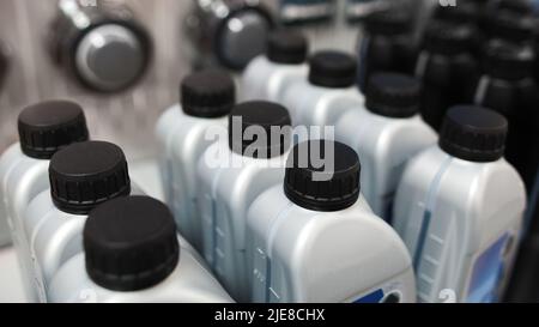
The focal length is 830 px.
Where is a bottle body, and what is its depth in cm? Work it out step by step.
Location: (162, 292)
Endpoints: (52, 285), (222, 288)
Apparent size = √((222 - 52)² + (288 - 285)²) = 170 px
Physical size ≈ 10.1 cm
Depth = focal length × physical size / apparent size = 830 × 10.1 / 170 = 49.3 cm
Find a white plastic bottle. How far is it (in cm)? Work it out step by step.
Location: (238, 186)
Endpoints: (217, 277), (260, 102)
Apparent size = √((260 - 217)² + (277 - 102)²) = 180 px
Physical size ≈ 12.7 cm
Depth = focal length × physical size / apparent size = 830 × 12.7 / 180 = 58.6 cm
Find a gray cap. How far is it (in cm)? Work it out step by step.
Location: (110, 58)
Endpoints: (77, 65), (145, 49)
Apparent size = √((145 - 77)² + (65 - 49)²) = 70 px
Physical size ≈ 6.0 cm
Depth = focal length × physical size / apparent size = 830 × 6.0 / 70 = 71.1 cm
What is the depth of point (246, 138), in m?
0.576
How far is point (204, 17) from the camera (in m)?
0.788
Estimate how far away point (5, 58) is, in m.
0.702
